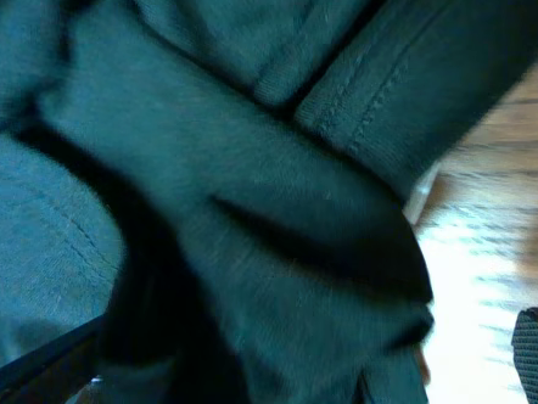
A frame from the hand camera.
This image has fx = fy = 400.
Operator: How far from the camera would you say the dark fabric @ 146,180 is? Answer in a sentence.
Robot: The z-distance from the camera to the dark fabric @ 146,180 is 3.8 inches.
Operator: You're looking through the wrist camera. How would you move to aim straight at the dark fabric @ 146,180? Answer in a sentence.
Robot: Pointing the fingers straight at the dark fabric @ 146,180 calls for a shift of 1.8 inches to the left and 1.2 inches up.
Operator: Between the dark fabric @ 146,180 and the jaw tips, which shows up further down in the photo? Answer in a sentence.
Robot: In the photo, the jaw tips appear further down.
